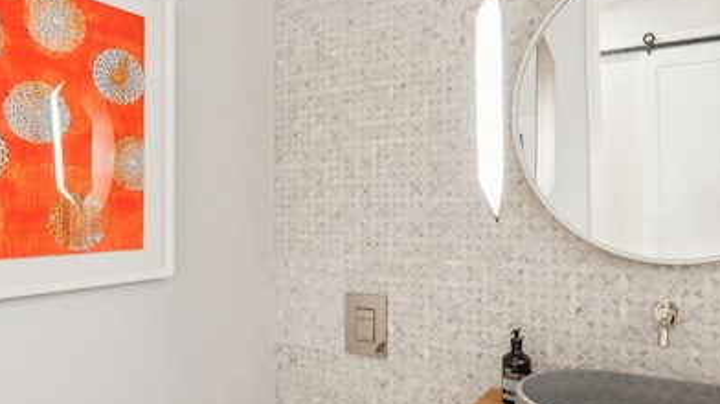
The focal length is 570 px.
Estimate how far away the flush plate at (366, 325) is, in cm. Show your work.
Edges: (366, 293), (366, 357)
True size ≈ 17.4 cm
Size in pixels = 357 − 293 = 64 px
Depth = focal length × true size ÷ size in pixels = 570 × 17.4 ÷ 64 = 155.0 cm
